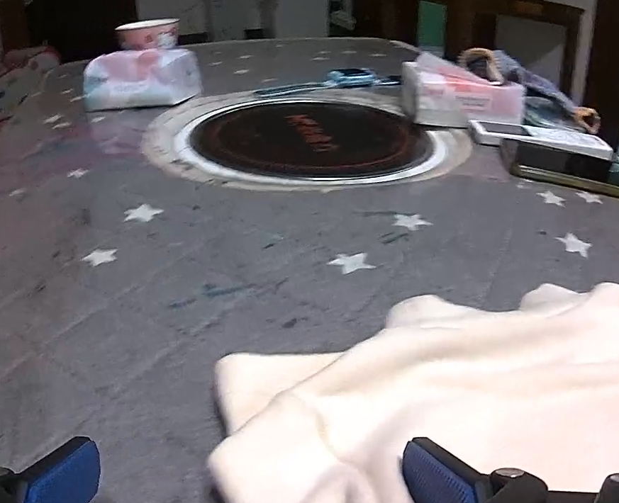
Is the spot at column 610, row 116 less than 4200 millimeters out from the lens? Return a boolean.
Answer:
true
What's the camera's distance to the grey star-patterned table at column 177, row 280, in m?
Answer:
0.28 meters
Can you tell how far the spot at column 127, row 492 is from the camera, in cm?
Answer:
17 centimeters
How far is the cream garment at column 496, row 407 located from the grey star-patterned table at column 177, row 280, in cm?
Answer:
18 centimeters
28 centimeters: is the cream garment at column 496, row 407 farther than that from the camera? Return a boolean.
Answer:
false
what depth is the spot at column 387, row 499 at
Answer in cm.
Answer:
14 centimeters
